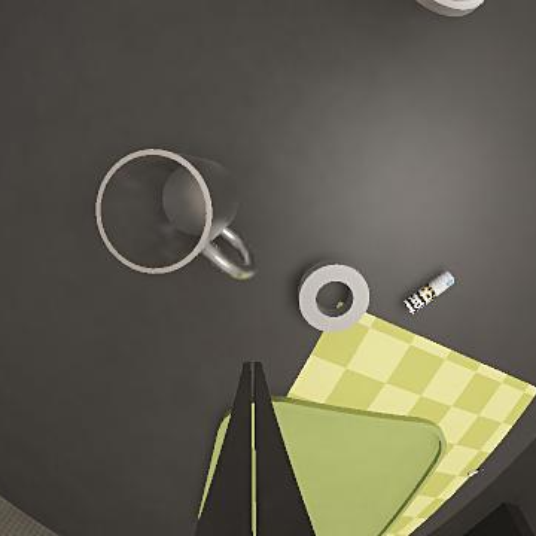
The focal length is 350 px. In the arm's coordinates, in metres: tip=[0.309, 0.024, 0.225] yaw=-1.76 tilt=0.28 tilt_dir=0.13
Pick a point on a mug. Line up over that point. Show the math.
Mug: pixel (170, 213)
Spot straight below the gripper: (272, 245)
Gap right in the image ≈ -0.087 m
Gap up in the image ≈ 0.029 m
Image right, in the arm's axes = (cos(yaw), sin(yaw)) = (cos(-1.76), sin(-1.76)) = (-0.188, -0.982)
Image up, in the arm's axes = (-sin(yaw), cos(yaw)) = (0.982, -0.188)
Move = gap right × image right + gap up × image up = -0.087 × (-0.188, -0.982) + 0.029 × (0.982, -0.188) = (0.045, 0.080) m
Target = tip + move = (0.309, 0.024) + (0.045, 0.080) = (0.354, 0.104) m
Length of the move = √(0.045² + 0.080²) = 0.092 m
Lined up before moving (within 0.02 m)? 0.092 ≥ 0.02, so no
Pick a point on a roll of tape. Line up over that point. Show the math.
Roll of tape: pixel (340, 313)
Spot straight below the gripper: (272, 245)
Gap right in the image ≈ 0.060 m
Gap up in the image ≈ -0.056 m
Image right, in the arm's axes = (cos(yaw), sin(yaw)) = (cos(-1.76), sin(-1.76)) = (-0.188, -0.982)
Image up, in the arm's axes = (-sin(yaw), cos(yaw)) = (0.982, -0.188)
Move = gap right × image right + gap up × image up = 0.060 × (-0.188, -0.982) + (-0.056) × (0.982, -0.188) = (-0.066, -0.048) m
Target = tip + move = (0.309, 0.024) + (-0.066, -0.048) = (0.243, -0.024) m
Length of the move = √((-0.066)² + (-0.048)²) = 0.082 m
Lined up before moving (within 0.02 m)? 0.082 ≥ 0.02, so no
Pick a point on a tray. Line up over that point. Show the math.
Tray: pixel (350, 463)
Spot straight below the gripper: (272, 245)
Gap right in the image ≈ 0.094 m
Gap up in the image ≈ -0.250 m
Image right, in the arm's axes = (cos(yaw), sin(yaw)) = (cos(-1.76), sin(-1.76)) = (-0.188, -0.982)
Image up, in the arm's axes = (-sin(yaw), cos(yaw)) = (0.982, -0.188)
Move = gap right × image right + gap up × image up = 0.094 × (-0.188, -0.982) + (-0.250) × (0.982, -0.188) = (-0.263, -0.045) m
Target = tip + move = (0.309, 0.024) + (-0.263, -0.045) = (0.046, -0.021) m
Length of the move = √((-0.263)² + (-0.045)²) = 0.267 m
Lined up before moving (within 0.02 m)? 0.267 ≥ 0.02, so no
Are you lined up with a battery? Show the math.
Battery: pixel (429, 292)
Spot straight below the gripper: (272, 245)
Gap right in the image ≈ 0.141 m
Gap up in the image ≈ -0.037 m
Image right, in the arm's axes = (cos(yaw), sin(yaw)) = (cos(-1.76), sin(-1.76)) = (-0.188, -0.982)
Image up, in the arm's axes = (-sin(yaw), cos(yaw)) = (0.982, -0.188)
Move = gap right × image right + gap up × image up = 0.141 × (-0.188, -0.982) + (-0.037) × (0.982, -0.188) = (-0.063, -0.132) m
Target = tip + move = (0.309, 0.024) + (-0.063, -0.132) = (0.246, -0.108) m
Length of the move = √((-0.063)² + (-0.132)²) = 0.146 m
Lined up (within 0.02 m)? 0.146 ≥ 0.02, so no
